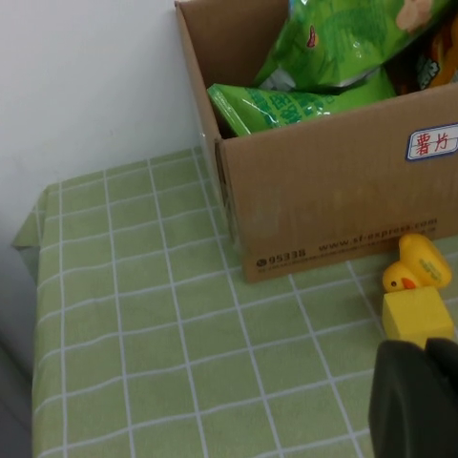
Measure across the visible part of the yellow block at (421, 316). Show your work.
Real span ≈ 4.8 cm
Endpoints: (383, 324), (447, 311)
Span in the image = √((447 - 383)² + (324 - 311)²) = 65 px
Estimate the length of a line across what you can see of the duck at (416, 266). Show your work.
Real span ≈ 4.2 cm
Endpoints: (413, 234), (418, 287)
Span in the image = √((418 - 413)² + (287 - 234)²) = 53 px
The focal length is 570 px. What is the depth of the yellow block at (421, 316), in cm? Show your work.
Depth = focal length · real span / span in the image = 570 · 4.8 / 65 = 42.1 cm
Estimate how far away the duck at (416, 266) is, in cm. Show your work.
Depth = focal length · real span / span in the image = 570 · 4.2 / 53 = 45.2 cm
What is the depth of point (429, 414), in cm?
8.3
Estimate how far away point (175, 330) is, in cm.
49.0
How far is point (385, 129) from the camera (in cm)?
39.6
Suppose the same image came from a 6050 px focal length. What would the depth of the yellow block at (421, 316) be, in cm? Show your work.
Depth = focal length · real span / span in the image = 6050 · 4.8 / 65 = 446.8 cm
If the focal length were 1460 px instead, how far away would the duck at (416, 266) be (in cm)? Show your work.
Depth = focal length · real span / span in the image = 1460 · 4.2 / 53 = 115.7 cm
